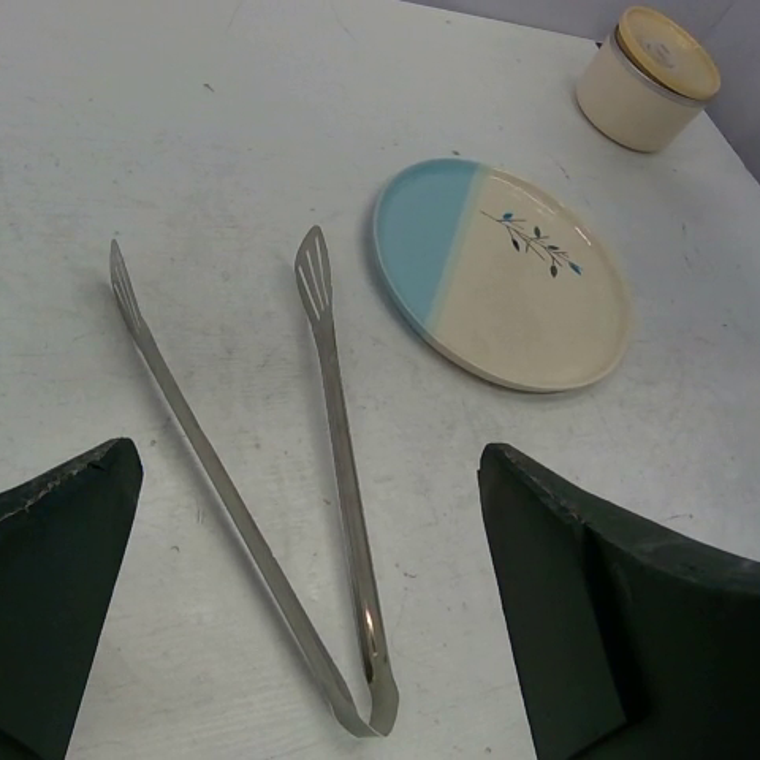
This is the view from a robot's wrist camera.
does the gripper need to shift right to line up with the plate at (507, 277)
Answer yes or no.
yes

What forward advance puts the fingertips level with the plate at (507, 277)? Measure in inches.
roughly 10.4in

